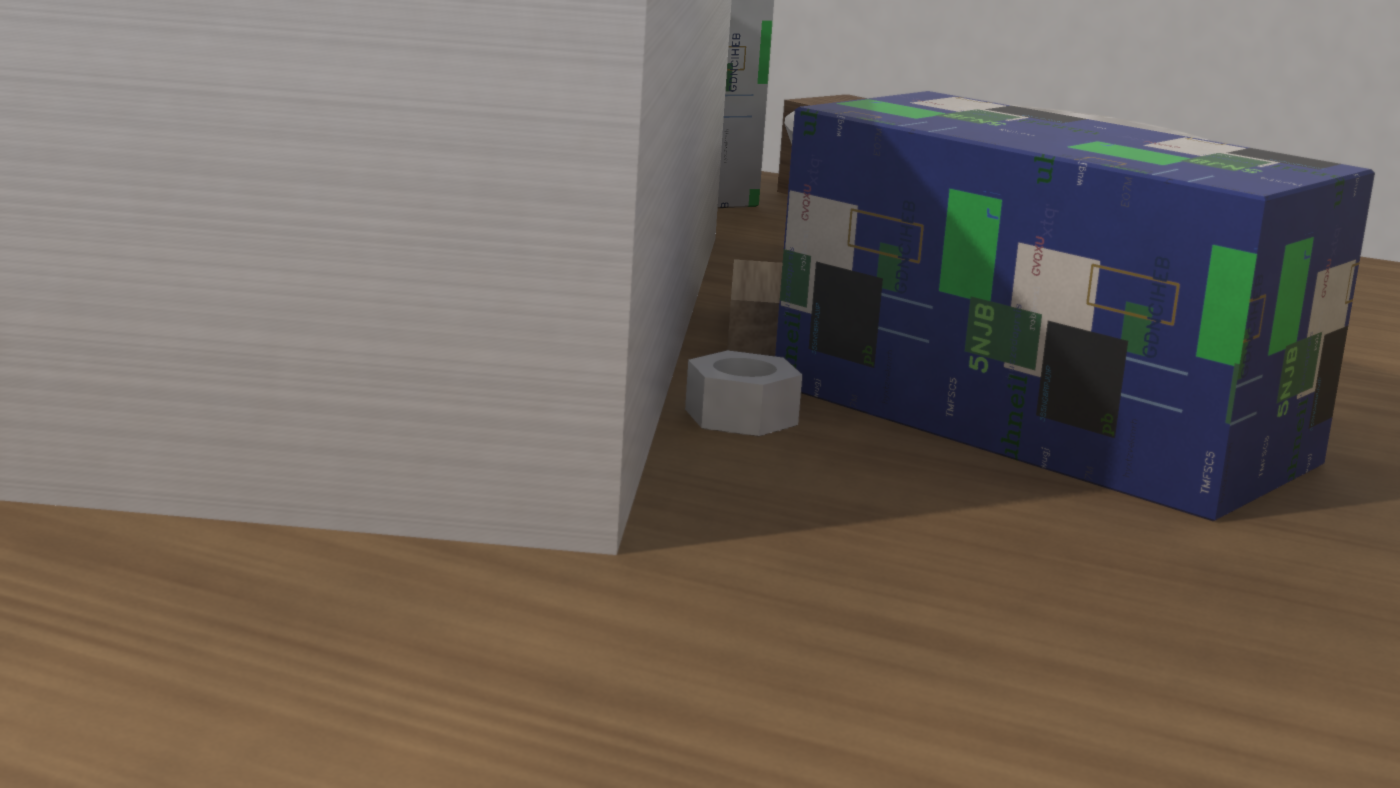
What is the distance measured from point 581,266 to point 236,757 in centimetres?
12.1

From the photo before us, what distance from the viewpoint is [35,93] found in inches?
14.56

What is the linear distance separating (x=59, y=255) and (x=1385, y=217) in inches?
106.04

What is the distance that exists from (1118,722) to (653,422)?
0.530 feet

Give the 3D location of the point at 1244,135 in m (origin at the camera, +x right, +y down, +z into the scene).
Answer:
(0.855, -0.406, 2.955)

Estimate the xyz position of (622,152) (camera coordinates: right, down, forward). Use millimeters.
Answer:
(-15, -47, 365)

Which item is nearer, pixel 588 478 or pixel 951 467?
pixel 588 478

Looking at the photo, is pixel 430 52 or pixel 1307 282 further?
pixel 1307 282

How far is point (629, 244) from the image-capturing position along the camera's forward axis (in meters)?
0.370

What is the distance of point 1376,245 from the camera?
9.256ft

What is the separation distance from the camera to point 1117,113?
3.121 meters

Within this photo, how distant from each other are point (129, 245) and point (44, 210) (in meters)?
0.018

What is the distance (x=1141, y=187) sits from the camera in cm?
42.6

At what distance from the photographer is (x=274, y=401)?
1.264ft

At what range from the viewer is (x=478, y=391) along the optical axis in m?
0.381

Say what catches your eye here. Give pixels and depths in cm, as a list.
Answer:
- box [1073,291]: 44.3 cm
- nut [743,393]: 46.5 cm

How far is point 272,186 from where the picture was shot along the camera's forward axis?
372mm

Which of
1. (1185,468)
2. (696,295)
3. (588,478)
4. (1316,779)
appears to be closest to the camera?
(1316,779)
